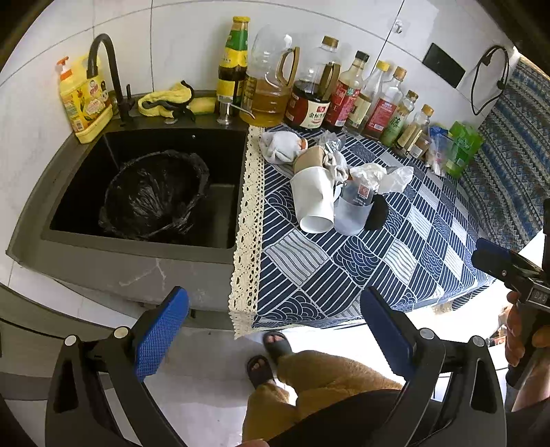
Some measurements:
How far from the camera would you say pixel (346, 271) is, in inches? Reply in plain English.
Relative to the camera, pixel (346, 271) sits at a depth of 12.7in.

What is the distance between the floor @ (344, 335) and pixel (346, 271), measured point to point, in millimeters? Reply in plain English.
As the crow flies, the floor @ (344, 335) to pixel (346, 271) is 1046mm.

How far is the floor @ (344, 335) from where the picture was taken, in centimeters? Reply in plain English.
The camera is separated from the floor @ (344, 335) by 113.7cm.

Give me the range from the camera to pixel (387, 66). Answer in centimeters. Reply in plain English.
In camera coordinates, pixel (387, 66) has a depth of 35.7cm.

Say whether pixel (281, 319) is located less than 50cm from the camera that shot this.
Yes.

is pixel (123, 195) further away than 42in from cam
No.

